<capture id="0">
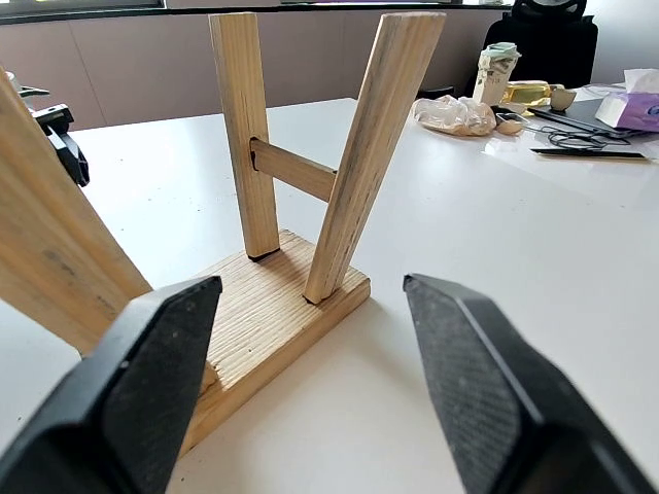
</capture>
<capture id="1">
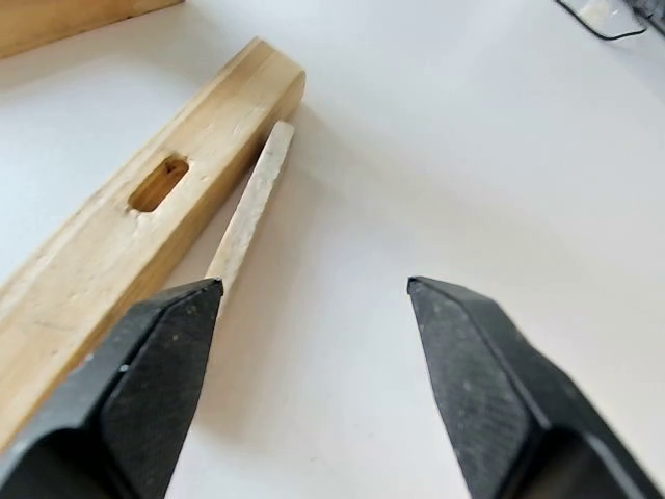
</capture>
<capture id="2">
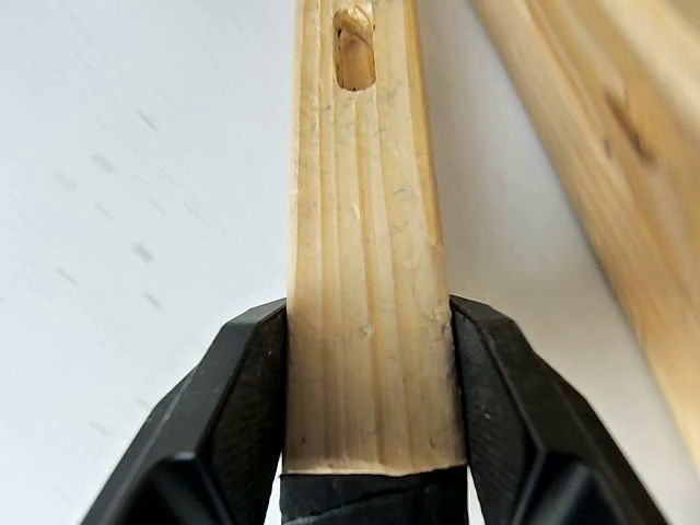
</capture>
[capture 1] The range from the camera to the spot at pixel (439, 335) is 79 mm.
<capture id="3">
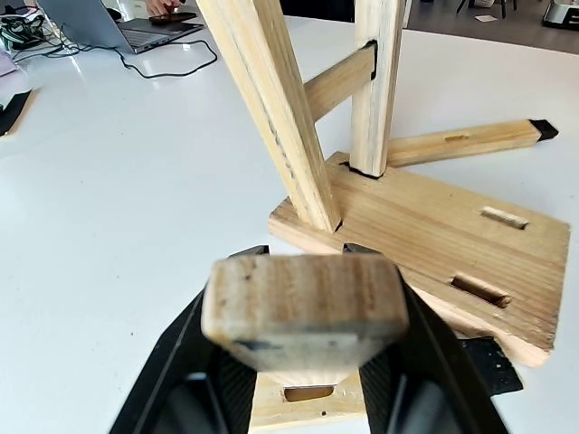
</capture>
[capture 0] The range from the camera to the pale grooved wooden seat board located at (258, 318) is 252 mm.
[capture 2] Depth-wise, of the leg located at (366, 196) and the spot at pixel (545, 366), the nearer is the spot at pixel (545, 366).
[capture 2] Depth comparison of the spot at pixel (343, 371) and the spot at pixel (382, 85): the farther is the spot at pixel (382, 85).
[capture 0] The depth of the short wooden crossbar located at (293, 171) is 232 mm.
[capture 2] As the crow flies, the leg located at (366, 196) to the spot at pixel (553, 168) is 124 mm.
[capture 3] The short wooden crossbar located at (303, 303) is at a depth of 55 mm.
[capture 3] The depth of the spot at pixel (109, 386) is 197 mm.
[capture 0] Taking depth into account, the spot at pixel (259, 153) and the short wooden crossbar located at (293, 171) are 36 mm apart.
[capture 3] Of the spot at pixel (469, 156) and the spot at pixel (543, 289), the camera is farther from the spot at pixel (469, 156).
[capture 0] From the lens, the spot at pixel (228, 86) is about 218 mm away.
